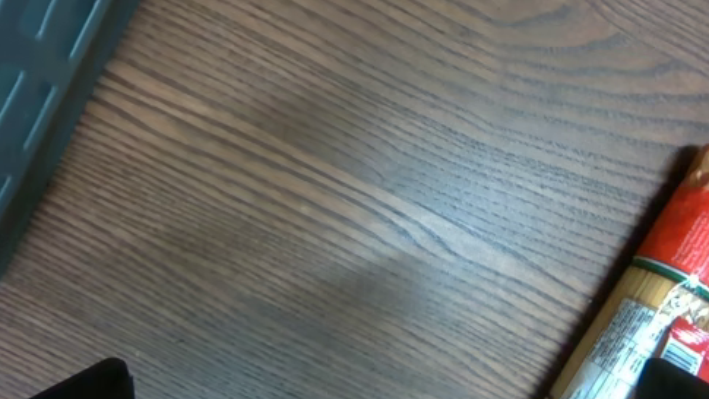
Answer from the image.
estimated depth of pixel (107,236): 22 cm
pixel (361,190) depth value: 22 cm
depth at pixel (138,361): 22 cm
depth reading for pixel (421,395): 22 cm
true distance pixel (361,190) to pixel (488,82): 8 cm
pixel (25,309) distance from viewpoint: 22 cm
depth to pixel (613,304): 21 cm
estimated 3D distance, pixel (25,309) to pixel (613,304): 27 cm
